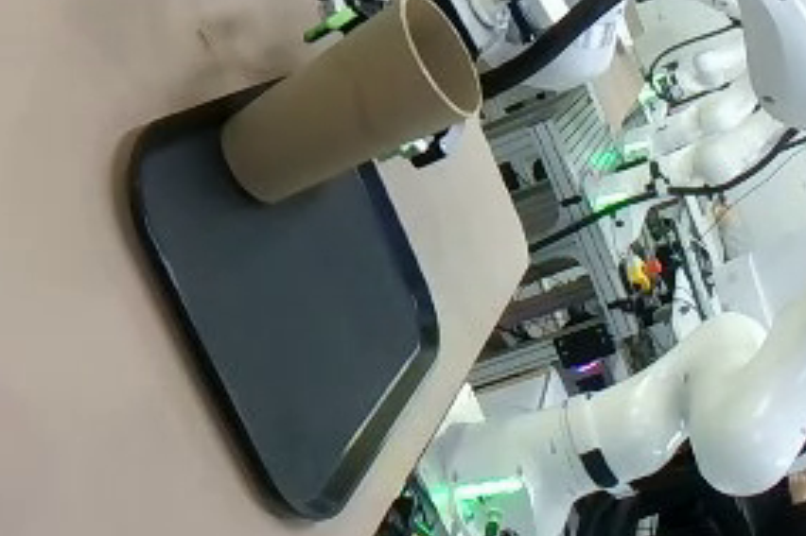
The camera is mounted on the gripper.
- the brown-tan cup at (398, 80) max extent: 16.8 centimetres
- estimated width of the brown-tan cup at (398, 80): 7.3 centimetres
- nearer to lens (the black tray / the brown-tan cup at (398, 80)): The brown-tan cup
